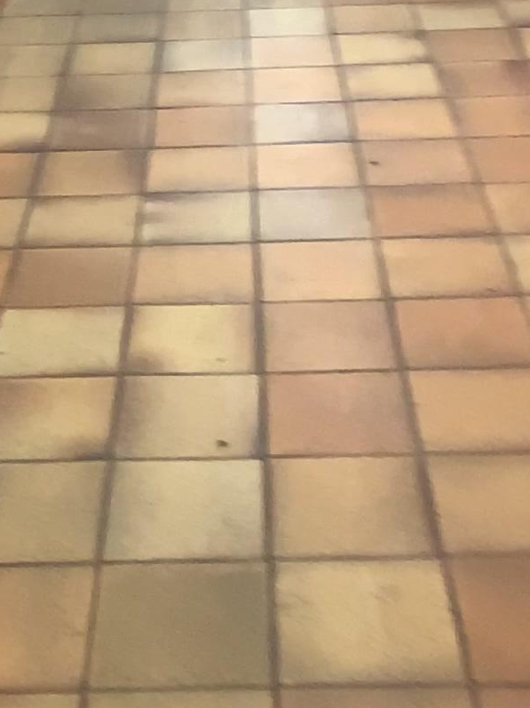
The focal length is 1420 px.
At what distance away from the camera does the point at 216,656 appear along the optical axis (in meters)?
1.89

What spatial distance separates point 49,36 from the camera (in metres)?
3.97

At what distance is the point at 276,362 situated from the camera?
8.23 feet

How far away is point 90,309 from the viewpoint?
268 centimetres

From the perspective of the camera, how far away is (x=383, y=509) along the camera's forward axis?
2.15 meters

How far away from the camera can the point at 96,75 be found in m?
3.71

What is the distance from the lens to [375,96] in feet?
11.7

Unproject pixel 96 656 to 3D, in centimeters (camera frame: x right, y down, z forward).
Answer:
(-22, 40, 189)

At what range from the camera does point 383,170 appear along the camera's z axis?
10.4 feet

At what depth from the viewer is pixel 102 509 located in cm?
216

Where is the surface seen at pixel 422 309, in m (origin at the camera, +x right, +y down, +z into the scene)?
(0.29, -0.08, 2.65)

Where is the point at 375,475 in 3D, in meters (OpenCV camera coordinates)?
(0.17, 0.19, 2.22)
